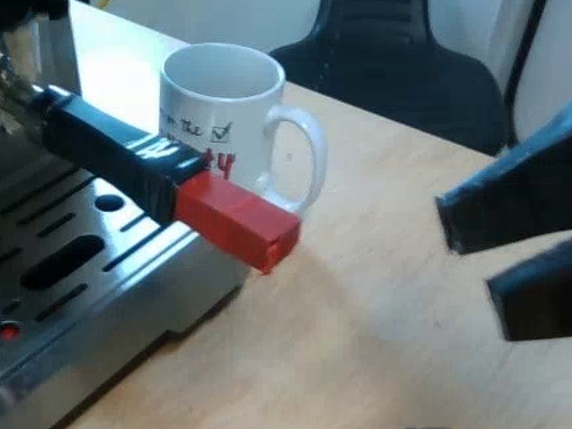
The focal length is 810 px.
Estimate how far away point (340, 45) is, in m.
1.132
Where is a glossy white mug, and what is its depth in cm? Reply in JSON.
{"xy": [230, 117], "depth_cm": 50.0}
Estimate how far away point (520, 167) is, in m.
0.262
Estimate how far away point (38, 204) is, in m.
0.464
